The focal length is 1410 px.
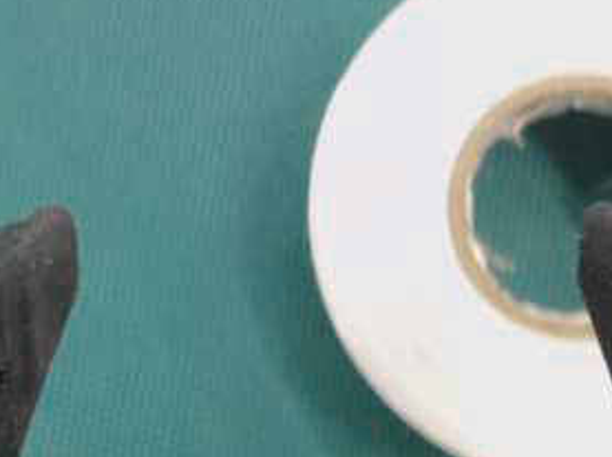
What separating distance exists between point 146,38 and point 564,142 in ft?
0.222

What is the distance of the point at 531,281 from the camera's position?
213 millimetres

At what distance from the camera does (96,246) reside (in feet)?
0.730

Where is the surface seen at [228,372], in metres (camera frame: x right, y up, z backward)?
(-0.012, -0.022, -0.219)

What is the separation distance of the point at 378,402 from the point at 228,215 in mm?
37

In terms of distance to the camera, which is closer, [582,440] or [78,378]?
[582,440]

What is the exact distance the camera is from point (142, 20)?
0.224 meters

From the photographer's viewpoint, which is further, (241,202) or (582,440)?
(241,202)

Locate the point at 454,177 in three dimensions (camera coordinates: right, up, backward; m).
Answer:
(0.021, 0.007, -0.198)

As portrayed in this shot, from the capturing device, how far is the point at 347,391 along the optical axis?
217 millimetres

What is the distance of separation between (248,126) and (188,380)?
0.041 m

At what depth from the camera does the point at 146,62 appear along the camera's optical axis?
223 millimetres

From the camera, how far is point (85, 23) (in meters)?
0.225

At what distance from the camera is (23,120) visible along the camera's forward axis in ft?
0.738

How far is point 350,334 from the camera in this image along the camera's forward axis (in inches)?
7.83

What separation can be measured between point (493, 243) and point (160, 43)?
6.1 cm

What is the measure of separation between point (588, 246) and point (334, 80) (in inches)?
2.81

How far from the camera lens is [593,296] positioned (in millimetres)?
158

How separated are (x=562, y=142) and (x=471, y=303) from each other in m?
0.032

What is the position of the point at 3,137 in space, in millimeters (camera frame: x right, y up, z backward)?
(-49, 15, -225)
